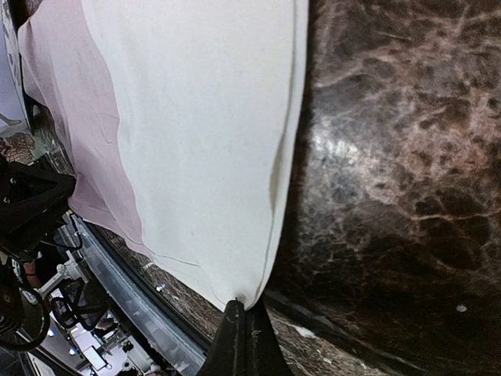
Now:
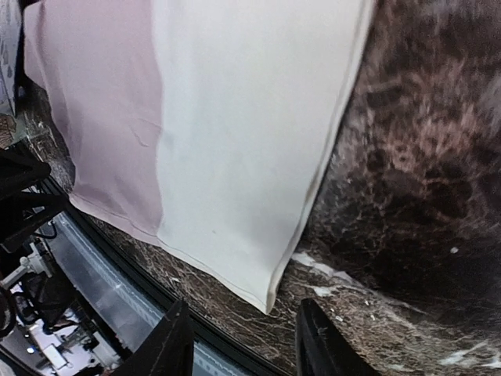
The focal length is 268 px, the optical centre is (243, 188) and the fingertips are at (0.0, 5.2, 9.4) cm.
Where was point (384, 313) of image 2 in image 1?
[376, 364]
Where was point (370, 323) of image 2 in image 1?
[362, 370]
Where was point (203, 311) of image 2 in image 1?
[205, 330]
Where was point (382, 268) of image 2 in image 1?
[367, 319]
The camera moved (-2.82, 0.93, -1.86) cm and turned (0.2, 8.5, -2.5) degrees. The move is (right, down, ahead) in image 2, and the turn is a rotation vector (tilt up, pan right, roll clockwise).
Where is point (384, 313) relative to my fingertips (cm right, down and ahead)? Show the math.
Same point in image 1: (376, 364)
Lens distortion: noticeable, but triangulation still works here
Without the rotation = (376, 364) rotated by (-0.2, -8.5, 2.5) degrees = (323, 360)
Shift in x = 323 - 384 = -61 px
Pixels from centre = 323 - 243 = 80 px
Depth = (focal length * move right - pixels from centre * move ahead) / shift = (268 * (-2.82) - 80 * (-1.86)) / (-61) = (-755.76 - (-148.8)) / (-61) = -606.96 / (-61) = 10.0 cm
Right of the camera ≈ 6.3 cm
Down from the camera ≈ 5.6 cm
Offset = (right, down, depth) - fingertips = (6.3, 5.6, 10.0) - (0.0, 5.2, 9.4) = (6.3, 0.4, 0.6) cm
Between the fingers? no
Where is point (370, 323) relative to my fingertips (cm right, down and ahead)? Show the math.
Same point in image 1: (362, 370)
Lens distortion: noticeable, but triangulation still works here
Without the rotation = (362, 370) rotated by (-0.2, -8.5, 2.5) degrees = (310, 366)
Shift in x = 310 - 370 = -60 px
Pixels from centre = 310 - 243 = 67 px
Depth = (focal length * move right - pixels from centre * move ahead) / shift = (268 * (-2.82) - 67 * (-1.86)) / (-60) = (-755.76 - (-124.62)) / (-60) = -631.14 / (-60) = 10.5 cm
Right of the camera ≈ 6.0 cm
Down from the camera ≈ 6.3 cm
Offset = (right, down, depth) - fingertips = (6.0, 6.3, 10.5) - (0.0, 5.2, 9.4) = (6.0, 1.1, 1.1) cm
Between the fingers? no
